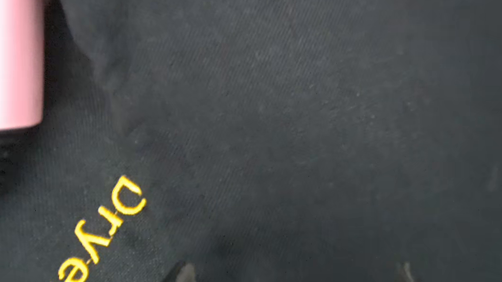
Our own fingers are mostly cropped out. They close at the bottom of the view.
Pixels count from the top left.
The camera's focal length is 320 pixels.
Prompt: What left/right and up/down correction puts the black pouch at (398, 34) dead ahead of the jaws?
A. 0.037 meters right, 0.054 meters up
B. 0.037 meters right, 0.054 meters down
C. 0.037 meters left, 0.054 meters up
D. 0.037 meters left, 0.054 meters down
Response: A

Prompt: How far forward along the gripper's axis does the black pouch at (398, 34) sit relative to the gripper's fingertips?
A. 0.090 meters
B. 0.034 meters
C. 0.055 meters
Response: C

